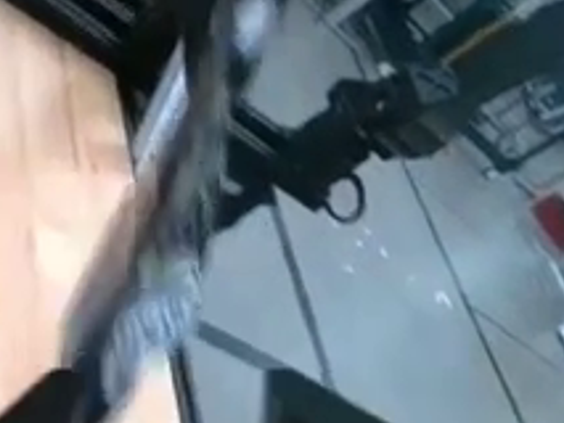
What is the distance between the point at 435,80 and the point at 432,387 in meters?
2.683

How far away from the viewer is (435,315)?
12.658 feet

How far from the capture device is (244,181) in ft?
2.683

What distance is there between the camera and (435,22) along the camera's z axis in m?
5.291

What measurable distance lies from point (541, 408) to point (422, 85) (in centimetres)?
383.4

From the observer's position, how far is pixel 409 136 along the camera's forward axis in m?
0.828

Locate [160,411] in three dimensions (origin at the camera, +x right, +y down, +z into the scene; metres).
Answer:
(-0.070, 0.115, 0.486)

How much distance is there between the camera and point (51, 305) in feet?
1.497

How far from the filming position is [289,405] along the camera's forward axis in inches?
3.76

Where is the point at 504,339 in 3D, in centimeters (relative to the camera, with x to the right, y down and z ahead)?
(106.3, 64.2, 451.0)

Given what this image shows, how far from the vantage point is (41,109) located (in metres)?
0.566

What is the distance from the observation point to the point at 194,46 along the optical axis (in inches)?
4.97

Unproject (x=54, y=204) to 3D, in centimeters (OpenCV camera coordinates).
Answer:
(-14.0, -0.5, 51.6)

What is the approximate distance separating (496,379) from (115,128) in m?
3.640

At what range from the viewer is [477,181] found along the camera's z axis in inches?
223.62

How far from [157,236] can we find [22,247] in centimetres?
37.3
